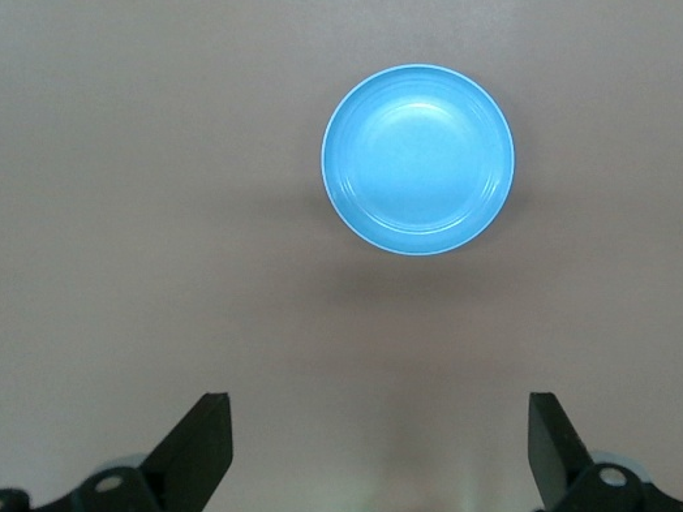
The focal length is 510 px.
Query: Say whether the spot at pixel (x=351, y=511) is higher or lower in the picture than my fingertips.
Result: lower
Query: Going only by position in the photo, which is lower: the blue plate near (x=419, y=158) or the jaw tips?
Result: the jaw tips
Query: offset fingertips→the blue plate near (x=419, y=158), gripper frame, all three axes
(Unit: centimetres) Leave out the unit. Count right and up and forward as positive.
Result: [2, 9, 38]
